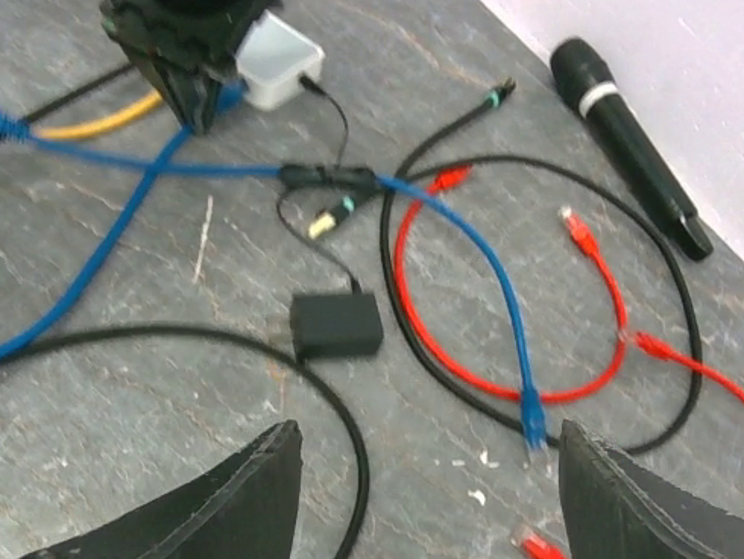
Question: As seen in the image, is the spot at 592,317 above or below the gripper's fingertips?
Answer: The spot at 592,317 appears above the gripper's fingertips in the image.

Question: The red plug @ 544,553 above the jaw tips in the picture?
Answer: No.

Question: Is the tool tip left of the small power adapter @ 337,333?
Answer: no

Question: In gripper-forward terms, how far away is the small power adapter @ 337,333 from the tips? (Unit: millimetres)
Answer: Roughly 172 millimetres ahead of the tips.

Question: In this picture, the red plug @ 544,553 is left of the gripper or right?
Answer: For the red plug @ 544,553, it's right.

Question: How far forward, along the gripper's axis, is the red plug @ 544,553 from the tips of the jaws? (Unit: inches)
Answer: Still 2.6 inches.

